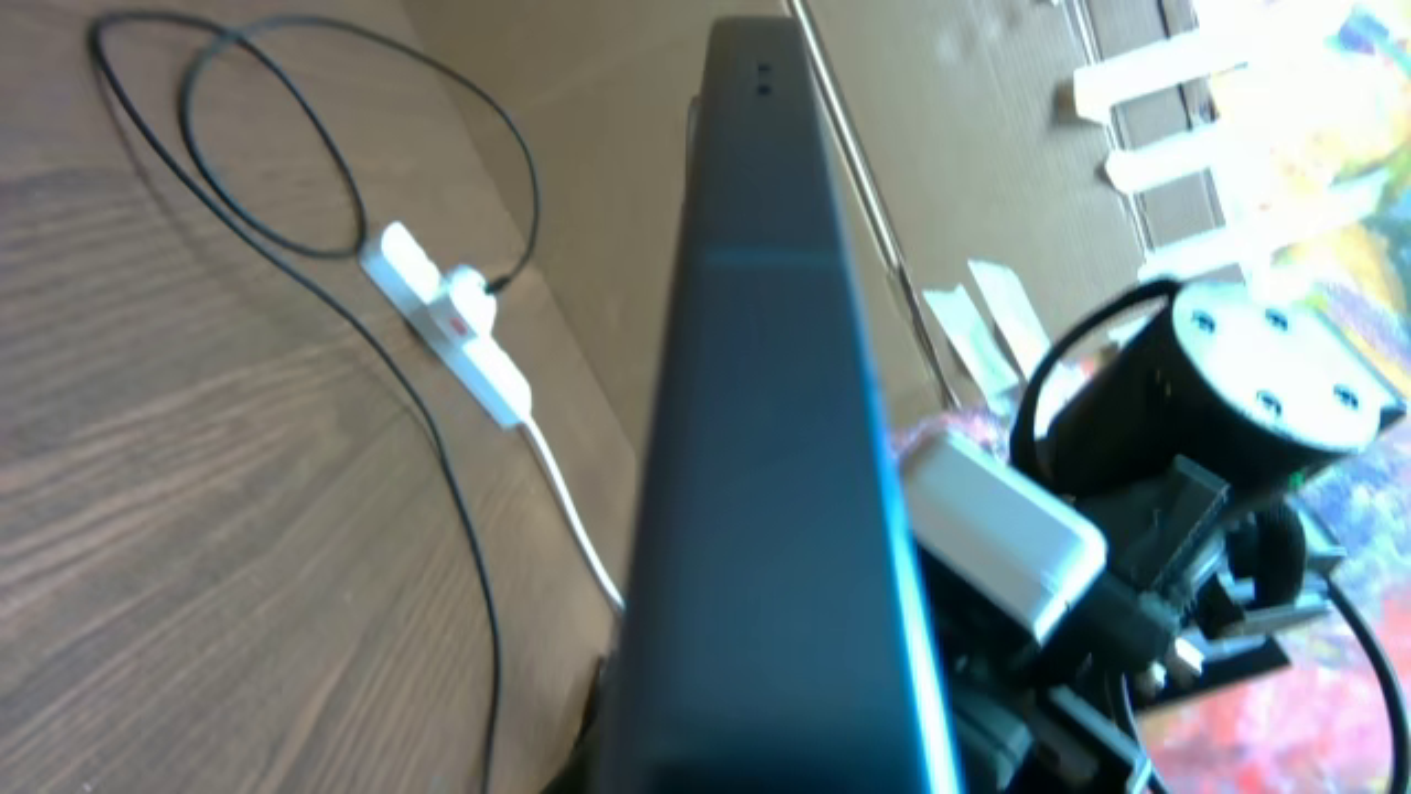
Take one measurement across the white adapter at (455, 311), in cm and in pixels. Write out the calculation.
Actual span ≈ 20.2 cm
Endpoints: (385, 230), (531, 398)
Apparent span = √((531 − 385)² + (398 − 230)²) = 223 px
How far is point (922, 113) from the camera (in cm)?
89.7
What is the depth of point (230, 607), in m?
0.337
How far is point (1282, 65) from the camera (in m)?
0.861
